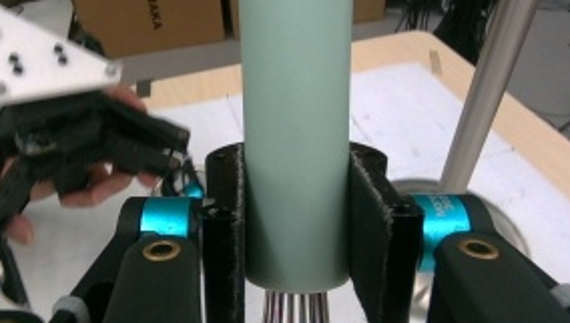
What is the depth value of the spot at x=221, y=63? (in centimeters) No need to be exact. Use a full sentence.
The distance from the camera to the spot at x=221, y=63 is 182 cm.

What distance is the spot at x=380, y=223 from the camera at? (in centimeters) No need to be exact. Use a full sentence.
In this image, the depth of the spot at x=380, y=223 is roughly 8 cm.

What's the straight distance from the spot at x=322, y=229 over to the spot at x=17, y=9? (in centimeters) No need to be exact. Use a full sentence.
The straight-line distance between the spot at x=322, y=229 and the spot at x=17, y=9 is 261 cm.

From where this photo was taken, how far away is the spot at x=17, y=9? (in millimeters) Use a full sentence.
The camera sees the spot at x=17, y=9 at a depth of 2142 mm.

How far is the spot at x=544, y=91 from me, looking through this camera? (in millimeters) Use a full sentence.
From the lens, the spot at x=544, y=91 is about 1641 mm away.

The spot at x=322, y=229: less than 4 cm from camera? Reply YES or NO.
NO.

